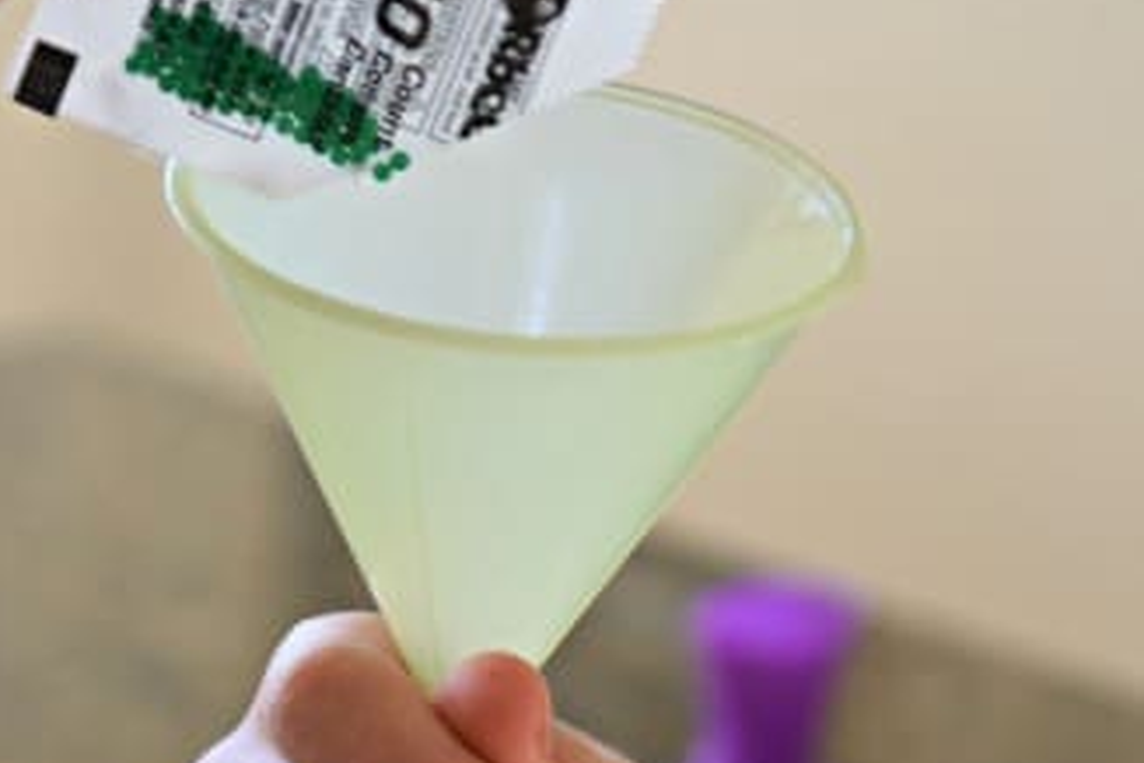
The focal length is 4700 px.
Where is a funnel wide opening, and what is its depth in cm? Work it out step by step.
Pixel: (554, 236)
Edges: (197, 236), (855, 222)
Apparent size = √((855 − 197)² + (236 − 222)²) = 658 px
Real size ≈ 7.5 cm
Distance from the camera = focal length × real size ÷ apparent size = 4700 × 7.5 ÷ 658 = 53.6 cm
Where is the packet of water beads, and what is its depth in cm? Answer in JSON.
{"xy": [334, 5], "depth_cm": 51.5}
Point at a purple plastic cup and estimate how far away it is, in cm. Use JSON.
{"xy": [764, 698], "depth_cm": 89.7}
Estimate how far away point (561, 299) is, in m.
0.547
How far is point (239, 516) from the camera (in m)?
1.027
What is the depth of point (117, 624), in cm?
95.4
